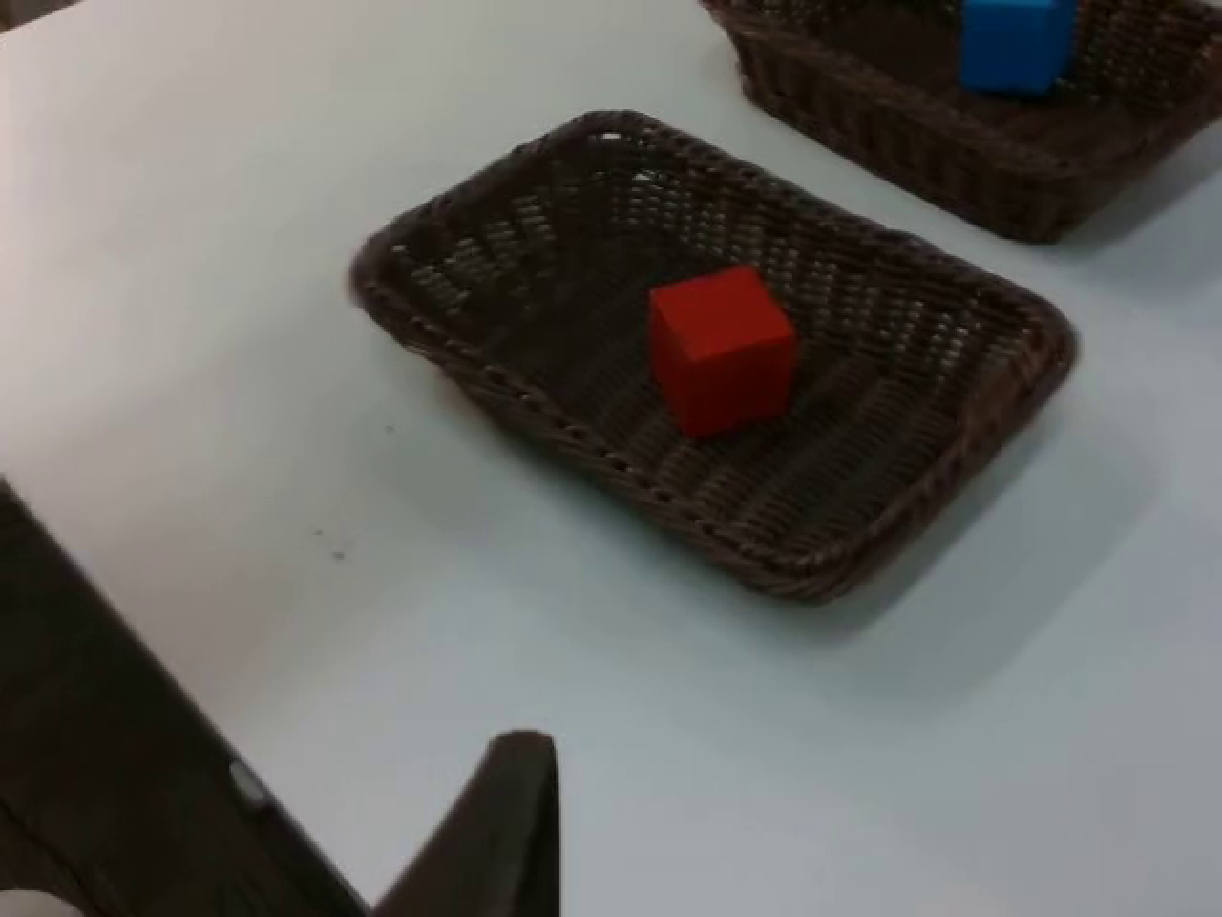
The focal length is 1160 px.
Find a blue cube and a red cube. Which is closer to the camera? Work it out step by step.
Blue cube: pixel (1014, 39), depth ≈ 65.8 cm
Red cube: pixel (720, 348), depth ≈ 48.9 cm
Compare the depths: 48.9 < 65.8
Closer: red cube
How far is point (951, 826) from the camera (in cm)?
41.1
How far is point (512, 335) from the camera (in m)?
0.579
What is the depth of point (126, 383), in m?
0.590
